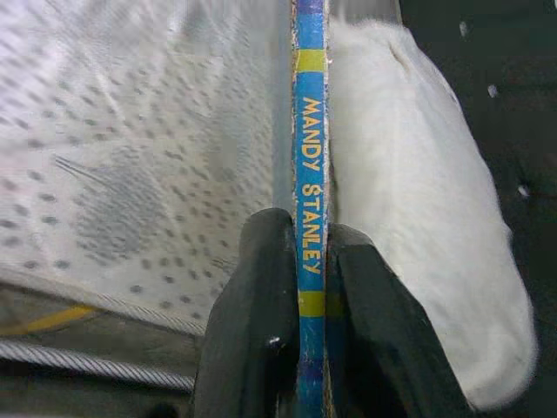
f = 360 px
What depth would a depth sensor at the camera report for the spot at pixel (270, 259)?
7.2 cm.
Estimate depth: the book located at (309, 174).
8.2 cm.
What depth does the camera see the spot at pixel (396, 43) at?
55.6 cm.
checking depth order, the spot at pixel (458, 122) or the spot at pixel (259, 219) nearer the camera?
The spot at pixel (259, 219).
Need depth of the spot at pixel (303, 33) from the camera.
8.6 cm.
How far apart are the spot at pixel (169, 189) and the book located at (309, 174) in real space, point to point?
25.2 cm.
